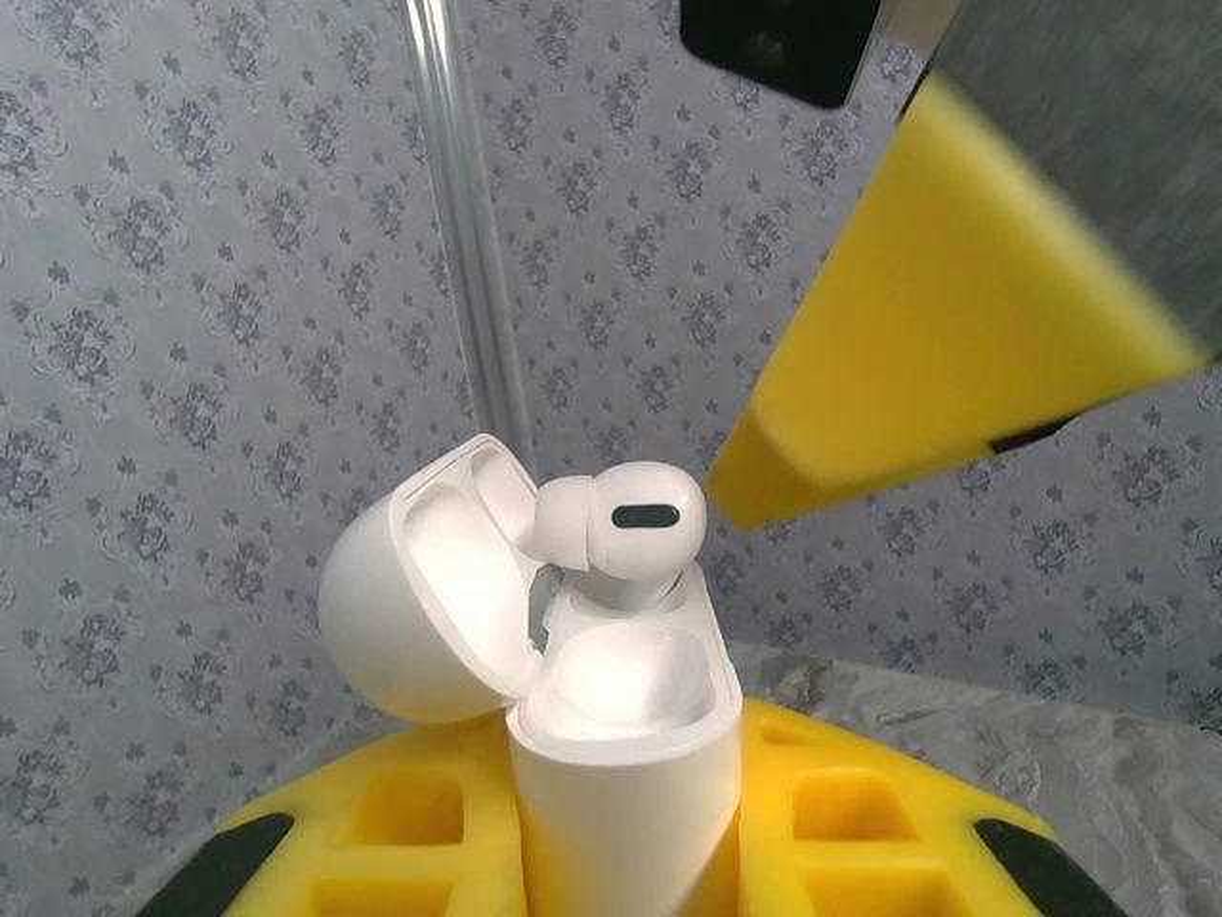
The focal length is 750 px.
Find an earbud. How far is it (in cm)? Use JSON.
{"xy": [625, 526], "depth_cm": 7.5}
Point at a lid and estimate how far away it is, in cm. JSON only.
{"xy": [426, 577], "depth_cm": 6.5}
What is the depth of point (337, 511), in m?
0.665
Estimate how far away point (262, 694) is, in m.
0.609
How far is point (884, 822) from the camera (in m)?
0.066
